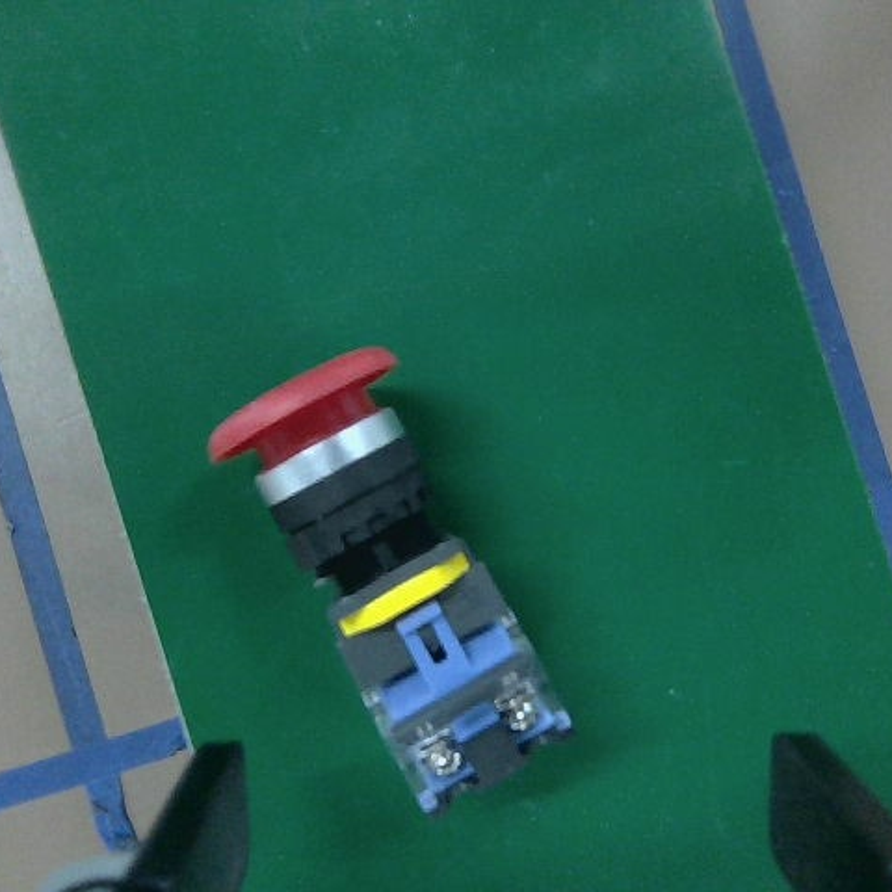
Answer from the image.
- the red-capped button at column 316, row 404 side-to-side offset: left 3.4 centimetres
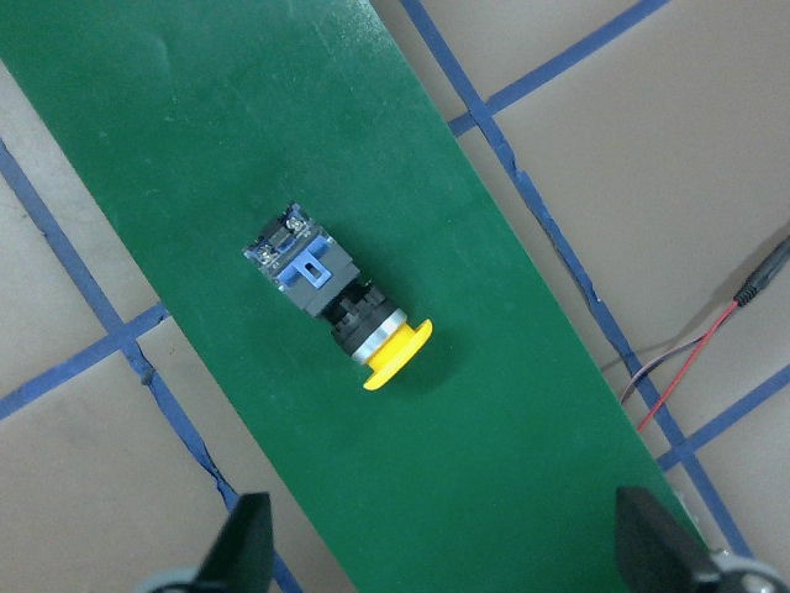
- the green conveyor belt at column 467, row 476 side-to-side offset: right 1.9 centimetres
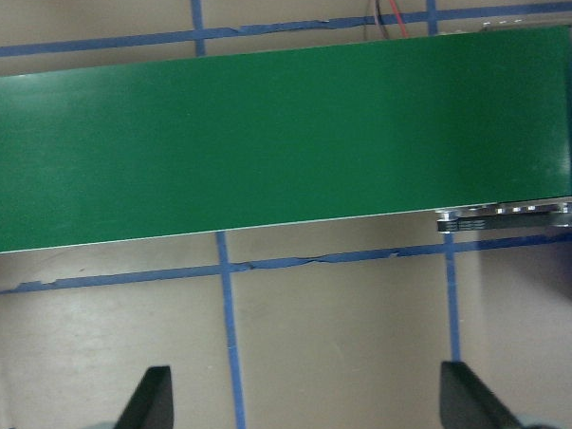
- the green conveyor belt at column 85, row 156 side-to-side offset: left 16.8 centimetres
